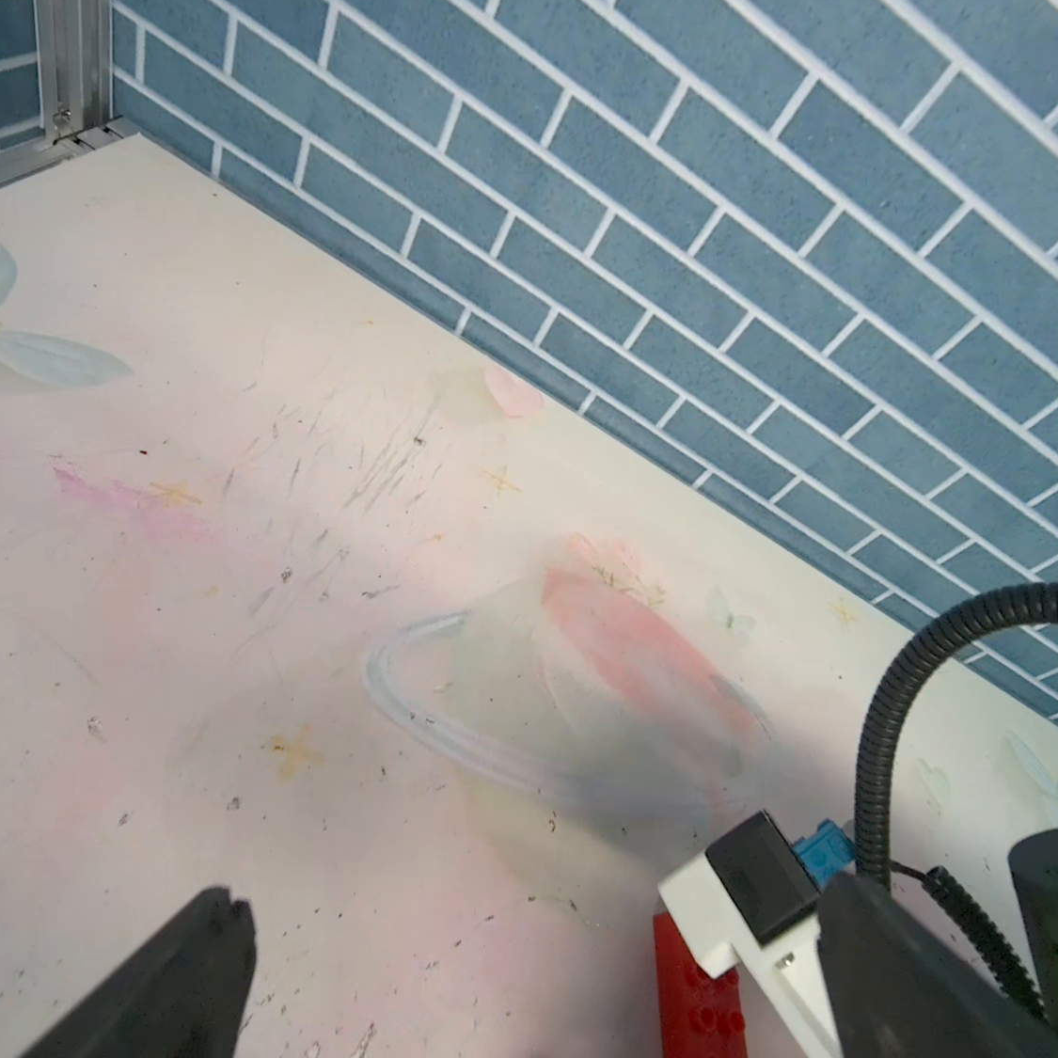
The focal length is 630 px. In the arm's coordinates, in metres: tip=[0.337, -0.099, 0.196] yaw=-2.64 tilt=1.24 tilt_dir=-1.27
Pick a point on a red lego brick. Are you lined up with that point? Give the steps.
Red lego brick: pixel (701, 1004)
Spot straight below the gripper: (265, 1021)
Offset right in the picture ≈ 0.173 m
Offset up in the picture ≈ 0.010 m
Picture right, in the arm's axes = (cos(yaw), sin(yaw)) = (cos(-2.64), sin(-2.64)) = (-0.877, -0.481)
Picture up, in the arm's axes = (-sin(yaw), cos(yaw)) = (0.481, -0.877)
Move = offset right · picture right + offset up · picture up = 0.173 · (-0.877, -0.481) + 0.010 · (0.481, -0.877) = (-0.147, -0.092) m
Target = tip + move = (0.337, -0.099) + (-0.147, -0.092) = (0.190, -0.191) m
Distance to move = √((-0.147)² + (-0.092)²) = 0.173 m
Lined up (within 0.02 m)? 0.173 ≥ 0.02, so no
